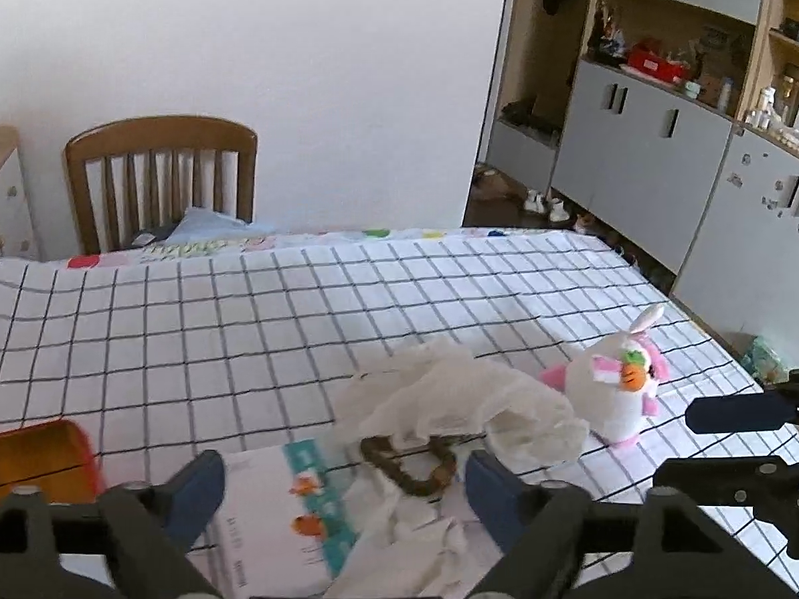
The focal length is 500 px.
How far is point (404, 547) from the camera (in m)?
0.288
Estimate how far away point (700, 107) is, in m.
1.613
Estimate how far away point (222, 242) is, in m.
0.616
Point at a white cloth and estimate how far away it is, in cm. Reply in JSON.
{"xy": [430, 389], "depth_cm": 36.1}
